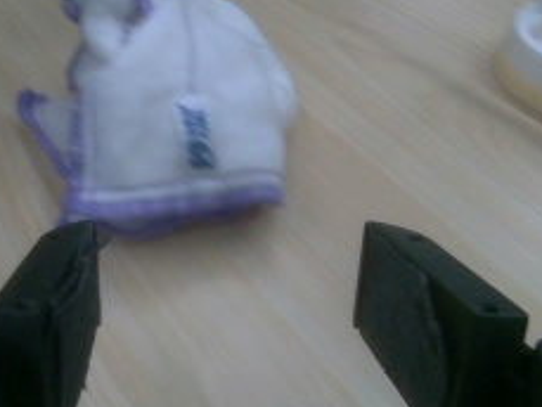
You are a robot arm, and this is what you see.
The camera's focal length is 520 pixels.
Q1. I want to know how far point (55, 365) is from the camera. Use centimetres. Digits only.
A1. 6.8

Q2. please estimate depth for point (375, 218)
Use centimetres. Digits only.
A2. 21.6

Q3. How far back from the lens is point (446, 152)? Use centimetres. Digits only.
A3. 24.6

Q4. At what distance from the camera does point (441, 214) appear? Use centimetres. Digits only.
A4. 22.3

